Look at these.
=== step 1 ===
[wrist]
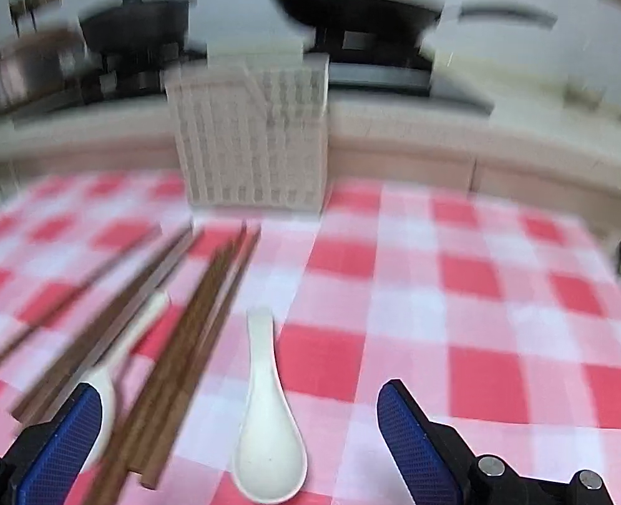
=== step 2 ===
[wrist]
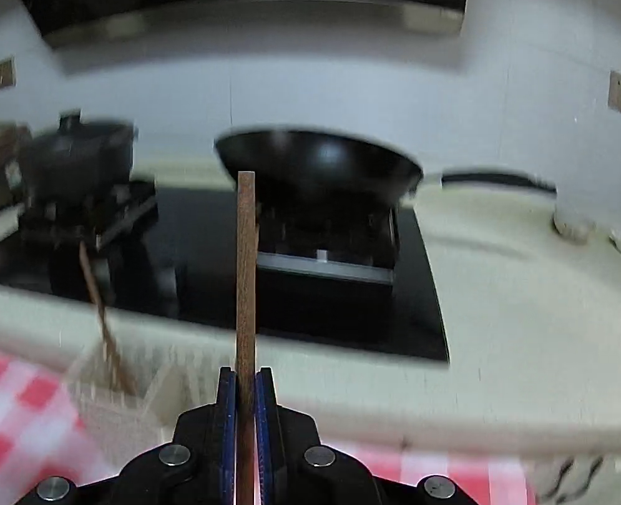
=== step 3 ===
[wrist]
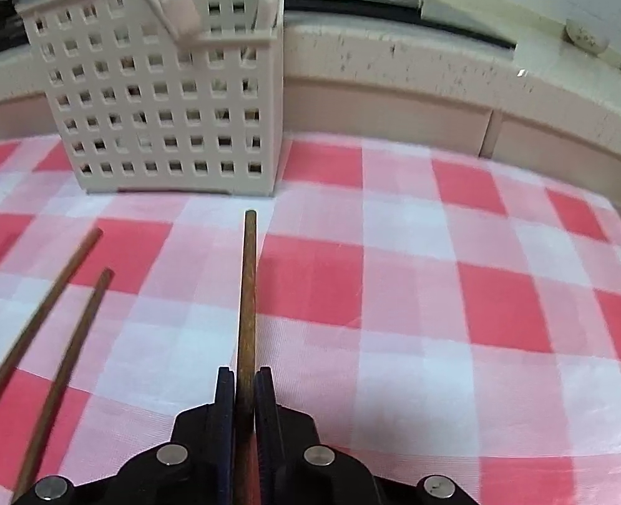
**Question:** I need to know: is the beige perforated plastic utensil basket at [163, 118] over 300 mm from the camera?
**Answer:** No

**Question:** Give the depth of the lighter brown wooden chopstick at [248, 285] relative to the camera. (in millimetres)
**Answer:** 166

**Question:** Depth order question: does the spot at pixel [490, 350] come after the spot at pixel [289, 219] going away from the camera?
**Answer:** No

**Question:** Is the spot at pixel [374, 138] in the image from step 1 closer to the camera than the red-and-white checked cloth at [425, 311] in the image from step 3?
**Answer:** No

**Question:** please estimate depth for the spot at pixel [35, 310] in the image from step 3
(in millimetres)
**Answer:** 166

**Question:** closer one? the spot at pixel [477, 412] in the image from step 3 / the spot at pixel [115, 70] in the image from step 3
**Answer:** spot at pixel [477, 412] in the image from step 3

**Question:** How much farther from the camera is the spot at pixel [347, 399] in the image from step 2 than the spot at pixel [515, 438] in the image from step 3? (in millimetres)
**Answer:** 206

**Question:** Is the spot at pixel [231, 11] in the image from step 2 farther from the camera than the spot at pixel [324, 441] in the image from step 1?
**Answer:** Yes

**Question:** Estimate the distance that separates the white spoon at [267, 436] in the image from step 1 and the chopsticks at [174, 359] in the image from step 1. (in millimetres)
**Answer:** 81

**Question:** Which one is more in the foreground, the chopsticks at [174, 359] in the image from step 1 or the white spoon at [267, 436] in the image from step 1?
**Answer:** white spoon

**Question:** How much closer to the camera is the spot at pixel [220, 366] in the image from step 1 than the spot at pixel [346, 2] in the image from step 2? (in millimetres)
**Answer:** 395

